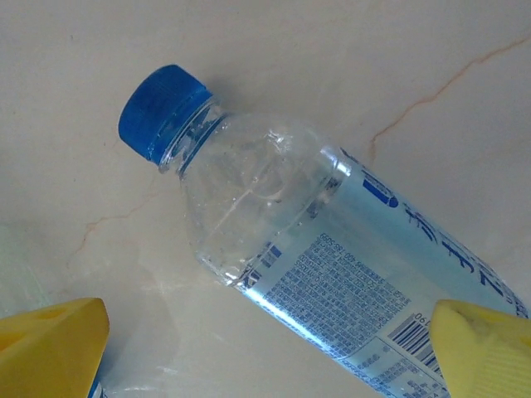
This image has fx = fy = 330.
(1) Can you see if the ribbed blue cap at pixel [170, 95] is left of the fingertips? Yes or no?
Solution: Yes.
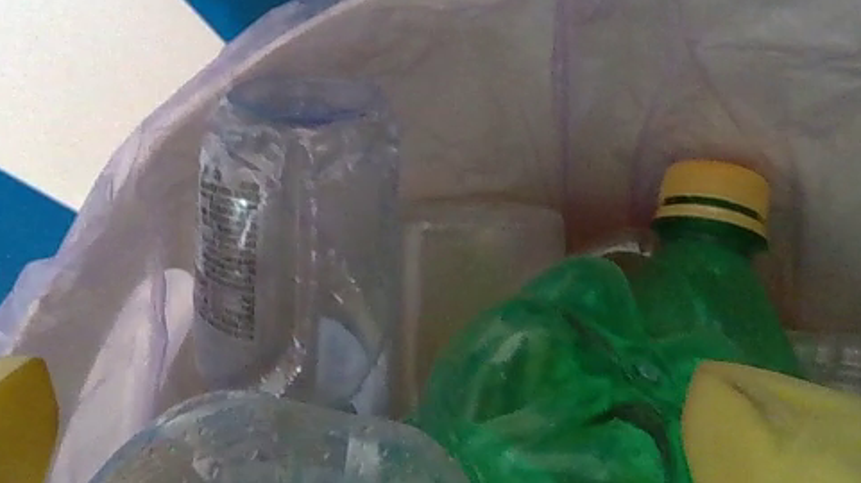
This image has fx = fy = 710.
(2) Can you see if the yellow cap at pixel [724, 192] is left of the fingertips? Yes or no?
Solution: No.
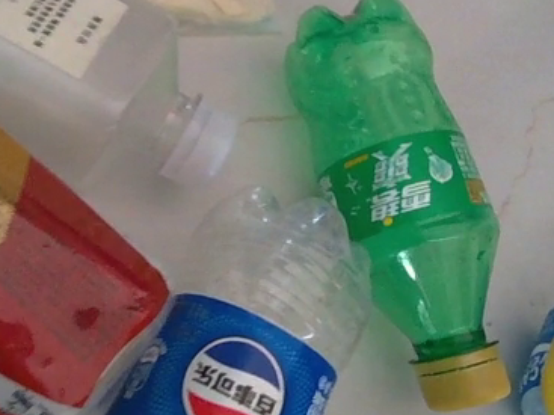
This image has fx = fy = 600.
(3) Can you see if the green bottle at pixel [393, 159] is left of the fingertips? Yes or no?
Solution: No.
